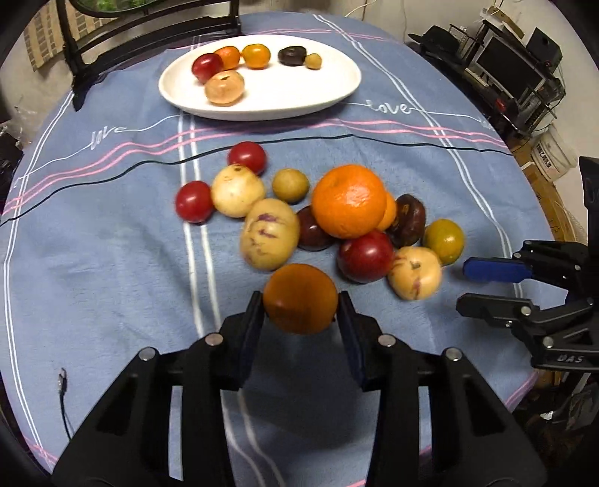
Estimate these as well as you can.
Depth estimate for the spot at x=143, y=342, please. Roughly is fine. 12 cm.
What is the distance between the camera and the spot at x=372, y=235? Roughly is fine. 14 cm.
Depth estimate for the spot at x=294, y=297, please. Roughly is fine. 10 cm.
